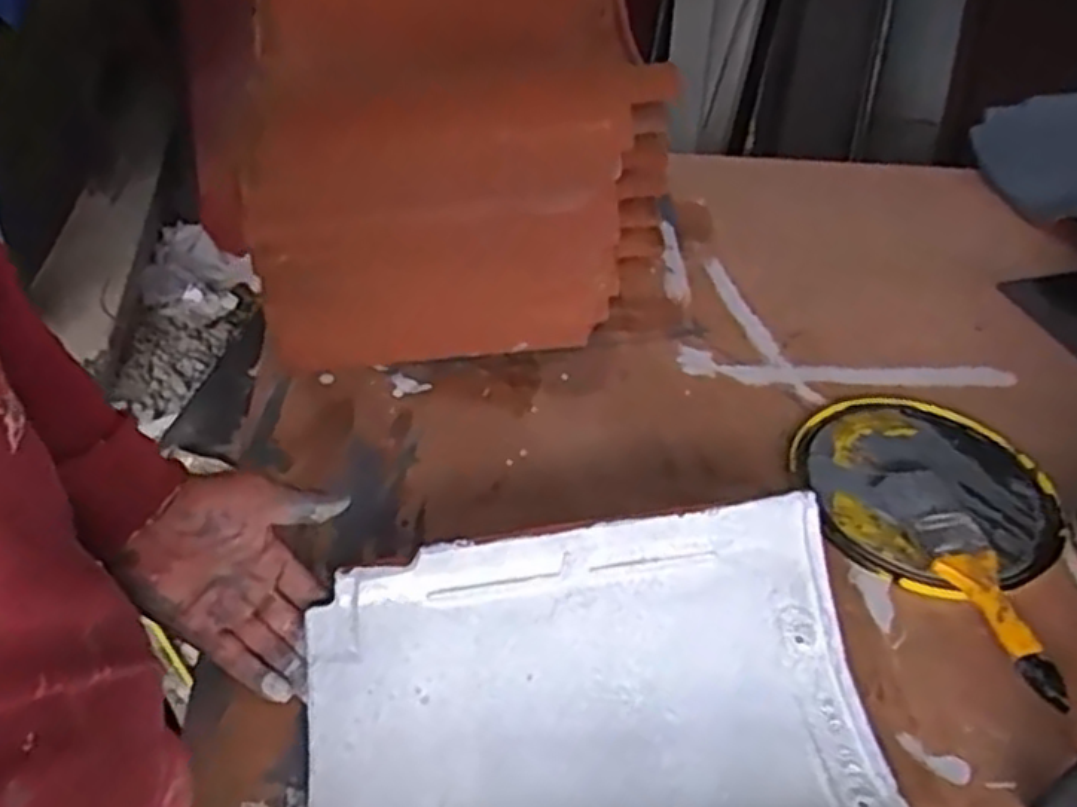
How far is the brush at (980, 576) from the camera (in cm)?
66.3
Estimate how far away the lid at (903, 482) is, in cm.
73.7
